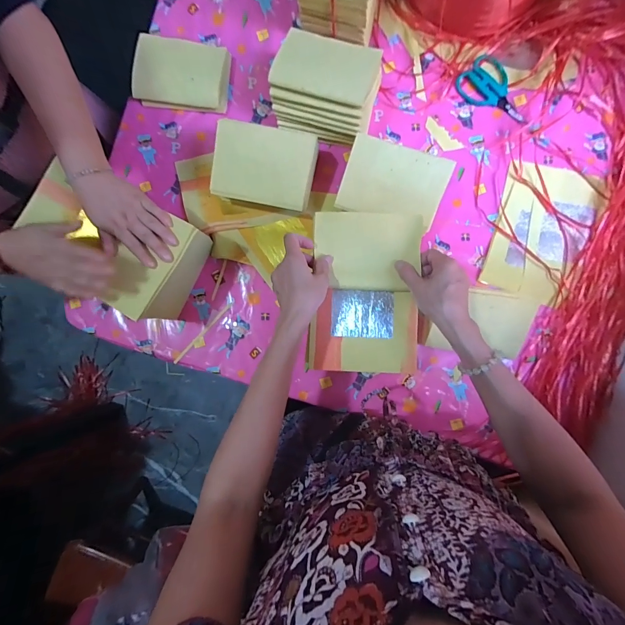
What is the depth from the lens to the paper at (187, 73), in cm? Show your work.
Opposite edges: (132, 66), (229, 78)
Physical size across the view ~ 18.0 cm
Size in the image = sqrt((229 - 132)**2 + (78 - 66)**2) = 98 px
Focal length ~ 330 px
Distance from the camera = focal length * physical size / size in the image = 330 * 18.0 / 98 = 60.6 cm
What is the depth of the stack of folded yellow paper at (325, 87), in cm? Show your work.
Opposite edges: (268, 74), (374, 101)
Physical size across the view ~ 19.1 cm
Size in the image = sqrt((374 - 268)**2 + (101 - 74)**2) = 109 px
Distance from the camera = focal length * physical size / size in the image = 330 * 19.1 / 109 = 57.8 cm
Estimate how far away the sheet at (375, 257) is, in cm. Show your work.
Opposite edges: (314, 251), (420, 251)
Physical size across the view ~ 15.7 cm
Size in the image = 420 - 314 = 106 px
Distance from the camera = focal length * physical size / size in the image = 330 * 15.7 / 106 = 48.9 cm
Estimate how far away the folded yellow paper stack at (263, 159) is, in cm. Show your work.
Opposite edges: (213, 157), (314, 174)
Physical size across the view ~ 17.6 cm
Size in the image = sqrt((314 - 213)**2 + (174 - 157)**2) = 102 px
Distance from the camera = focal length * physical size / size in the image = 330 * 17.6 / 102 = 56.9 cm
